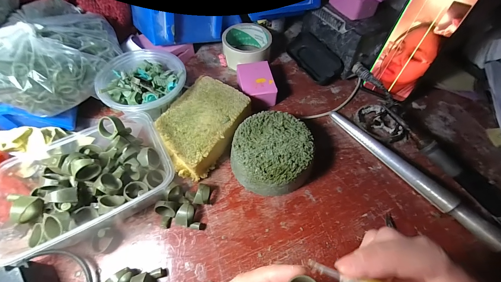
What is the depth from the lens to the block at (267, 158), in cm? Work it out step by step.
Edges: (272, 110), (272, 196)
Actual size parallel to the image plane: about 11.3 cm
Size in the image = 196 - 110 = 86 px
Focal length: about 230 px
Depth = focal length * actual size / size in the image = 230 * 11.3 / 86 = 30.2 cm
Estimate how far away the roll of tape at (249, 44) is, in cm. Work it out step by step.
Edges: (221, 41), (272, 41)
Actual size parallel to the image plane: about 9.2 cm
Size in the image = 272 - 221 = 51 px
Depth = focal length * actual size / size in the image = 230 * 9.2 / 51 = 41.5 cm
